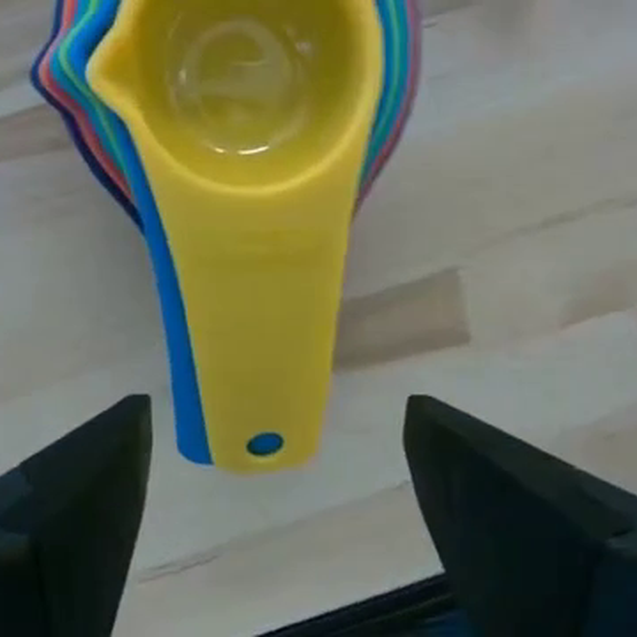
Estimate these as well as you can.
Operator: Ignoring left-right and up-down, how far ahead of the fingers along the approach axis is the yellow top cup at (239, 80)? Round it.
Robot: 3 cm
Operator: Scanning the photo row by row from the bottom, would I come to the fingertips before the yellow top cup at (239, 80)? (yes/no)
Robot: yes
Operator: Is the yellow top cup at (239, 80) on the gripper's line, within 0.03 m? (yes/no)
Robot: no
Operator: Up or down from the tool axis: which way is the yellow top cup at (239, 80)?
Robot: up
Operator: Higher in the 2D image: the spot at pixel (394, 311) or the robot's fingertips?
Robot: the spot at pixel (394, 311)
